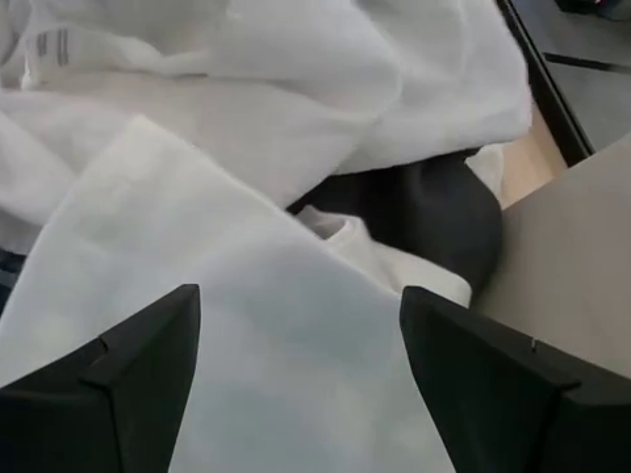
* **gap fingertips the white cloth at column 279, row 330:** 0.8 inches.
